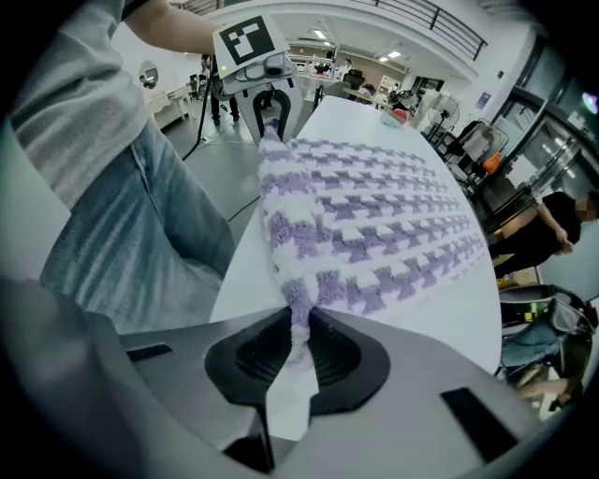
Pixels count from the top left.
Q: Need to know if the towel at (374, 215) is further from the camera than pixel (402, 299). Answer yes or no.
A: yes
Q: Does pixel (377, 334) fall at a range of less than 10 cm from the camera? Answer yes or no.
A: yes
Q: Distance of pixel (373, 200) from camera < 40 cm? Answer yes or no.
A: yes
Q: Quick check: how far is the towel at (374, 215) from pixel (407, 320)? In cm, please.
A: 14.2
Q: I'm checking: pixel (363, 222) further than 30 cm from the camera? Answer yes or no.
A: no
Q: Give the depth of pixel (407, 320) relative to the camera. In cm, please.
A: 12.9
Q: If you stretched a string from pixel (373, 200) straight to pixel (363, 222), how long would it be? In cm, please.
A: 5.3
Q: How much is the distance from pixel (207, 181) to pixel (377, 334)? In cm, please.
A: 182.2
